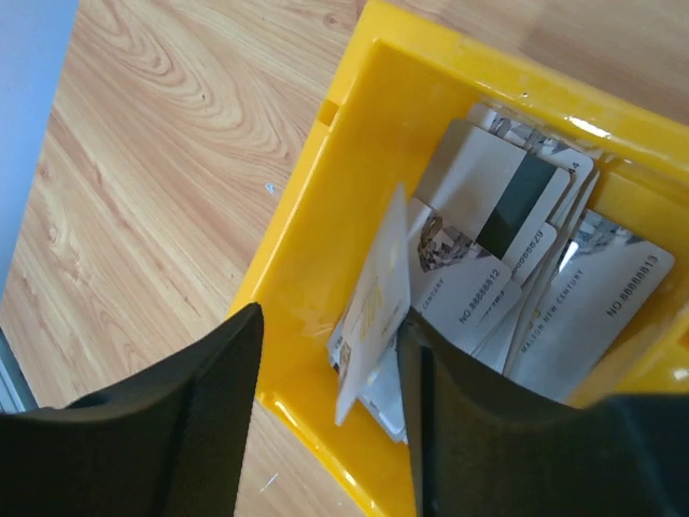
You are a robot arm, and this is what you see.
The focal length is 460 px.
**Question:** Does the hand's line of travel pass the card at (614, 268) at a distance of 4.6 centimetres or less?
**Answer:** Nope

**Question:** How much more forward travel do the fingers need to be level with the card at (614, 268)? Use a full sentence.
**Answer:** The forward offset of the card at (614, 268) from the gripper's fingertips along the gripper's axis is 2 centimetres.

